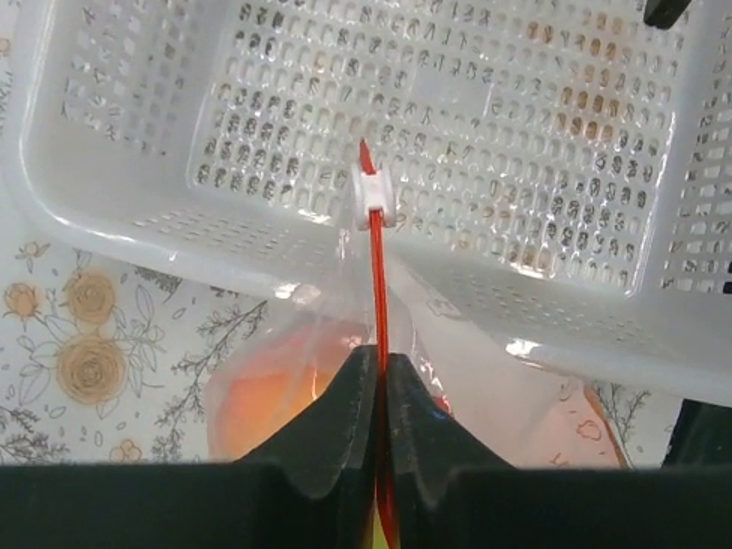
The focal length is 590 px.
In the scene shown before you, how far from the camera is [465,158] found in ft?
1.13

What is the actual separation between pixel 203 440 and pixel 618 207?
27.6 centimetres

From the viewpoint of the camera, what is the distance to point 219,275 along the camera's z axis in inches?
9.23

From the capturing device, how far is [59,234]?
236 millimetres

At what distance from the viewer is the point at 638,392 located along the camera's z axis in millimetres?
338

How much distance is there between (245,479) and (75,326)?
1.132 feet

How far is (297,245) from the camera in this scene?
0.29 meters

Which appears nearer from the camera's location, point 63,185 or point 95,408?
point 63,185

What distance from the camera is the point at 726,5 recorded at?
33.0 cm

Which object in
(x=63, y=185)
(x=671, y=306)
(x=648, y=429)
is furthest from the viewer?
(x=648, y=429)

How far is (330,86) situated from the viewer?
343mm

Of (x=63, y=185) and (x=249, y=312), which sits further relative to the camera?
(x=249, y=312)

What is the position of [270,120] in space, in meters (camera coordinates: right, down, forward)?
(-0.054, -0.088, 0.341)

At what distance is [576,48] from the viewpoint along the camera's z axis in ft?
1.14

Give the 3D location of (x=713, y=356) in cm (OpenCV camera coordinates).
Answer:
(15.3, 3.6, 25.2)

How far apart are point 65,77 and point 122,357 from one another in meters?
0.16

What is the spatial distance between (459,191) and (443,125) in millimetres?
40

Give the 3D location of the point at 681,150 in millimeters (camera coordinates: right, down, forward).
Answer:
(186, -73, 340)

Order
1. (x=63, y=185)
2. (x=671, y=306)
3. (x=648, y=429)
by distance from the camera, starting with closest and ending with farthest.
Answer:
(x=63, y=185)
(x=671, y=306)
(x=648, y=429)

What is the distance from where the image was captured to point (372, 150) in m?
0.34

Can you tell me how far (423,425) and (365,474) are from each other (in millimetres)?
18
